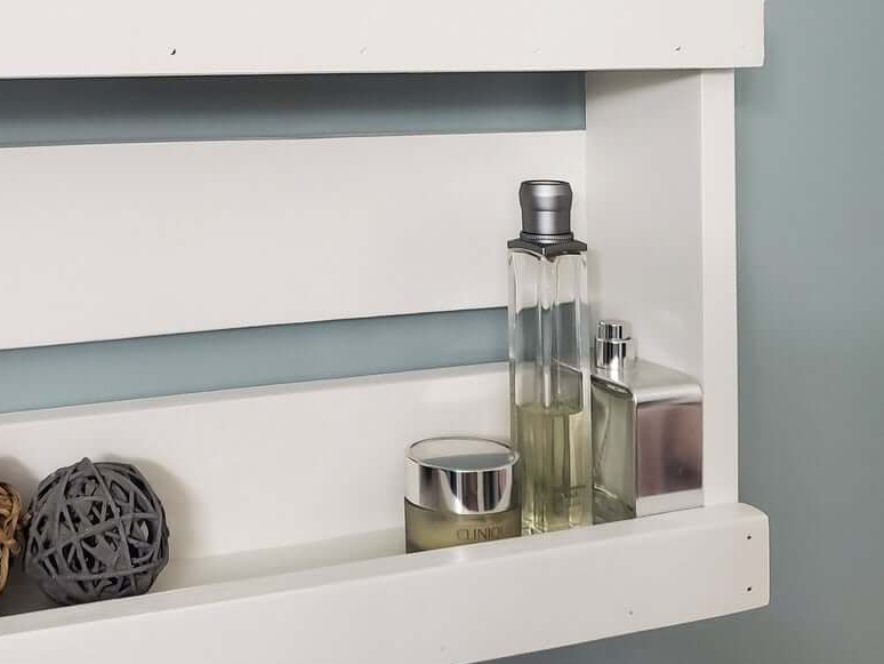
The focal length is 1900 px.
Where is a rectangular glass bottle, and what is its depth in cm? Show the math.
Pixel: (551, 362)
Edge pixels: (544, 181), (554, 528)
Size in the image = sqrt((554 - 544)^2 + (528 - 181)^2) = 347 px
True size ≈ 17.1 cm
Depth = focal length * true size / size in the image = 1900 * 17.1 / 347 = 93.6 cm
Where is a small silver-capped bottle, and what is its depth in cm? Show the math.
Pixel: (643, 431)
Edge pixels: (623, 322), (657, 511)
Size in the image = sqrt((657 - 623)^2 + (511 - 322)^2) = 192 px
True size ≈ 9.3 cm
Depth = focal length * true size / size in the image = 1900 * 9.3 / 192 = 92.0 cm
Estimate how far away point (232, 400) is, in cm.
93.6
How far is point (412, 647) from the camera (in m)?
0.84
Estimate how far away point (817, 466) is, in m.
1.11
